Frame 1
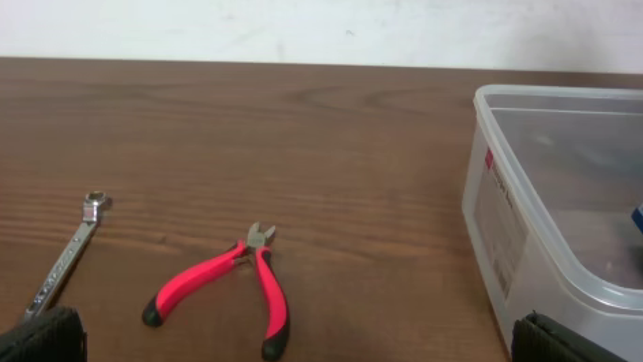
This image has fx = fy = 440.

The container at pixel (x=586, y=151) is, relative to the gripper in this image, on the right.
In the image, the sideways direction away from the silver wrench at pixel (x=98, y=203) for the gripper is right.
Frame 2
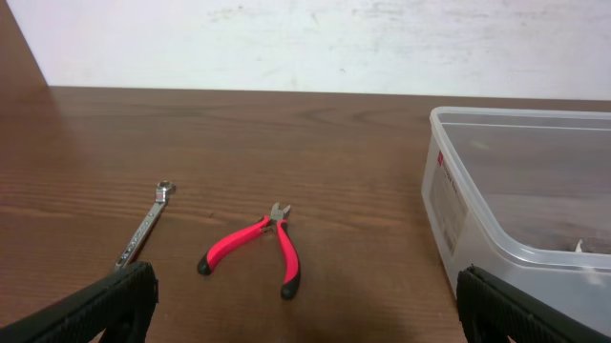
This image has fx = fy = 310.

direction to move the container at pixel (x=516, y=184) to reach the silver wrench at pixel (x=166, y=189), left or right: left
